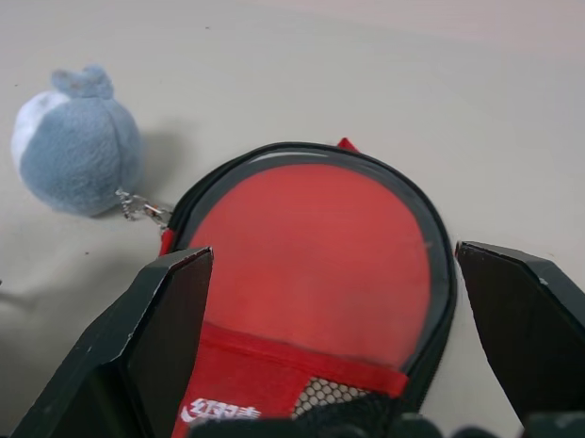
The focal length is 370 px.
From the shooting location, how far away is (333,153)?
27.4 cm

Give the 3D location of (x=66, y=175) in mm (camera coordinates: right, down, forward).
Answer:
(-127, -24, 207)

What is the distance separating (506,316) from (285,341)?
131mm

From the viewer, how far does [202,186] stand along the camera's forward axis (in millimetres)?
248

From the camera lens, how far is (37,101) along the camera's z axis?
206 millimetres

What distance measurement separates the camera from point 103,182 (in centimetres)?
21.8

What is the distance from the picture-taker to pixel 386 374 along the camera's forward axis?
0.183m

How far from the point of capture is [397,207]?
247 mm

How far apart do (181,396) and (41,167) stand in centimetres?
18.2

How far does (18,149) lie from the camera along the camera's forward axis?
0.673 feet

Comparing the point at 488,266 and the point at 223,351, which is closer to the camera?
the point at 488,266

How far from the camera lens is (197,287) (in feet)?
0.296

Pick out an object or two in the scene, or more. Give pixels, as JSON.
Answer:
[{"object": "red-faced table tennis paddle", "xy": [314, 262]}]

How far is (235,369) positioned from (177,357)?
0.116 m

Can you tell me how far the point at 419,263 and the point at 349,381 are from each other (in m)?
0.086

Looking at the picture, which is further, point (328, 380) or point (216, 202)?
point (216, 202)

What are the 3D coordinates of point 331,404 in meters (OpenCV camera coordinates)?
(0.017, 0.081, 0.162)
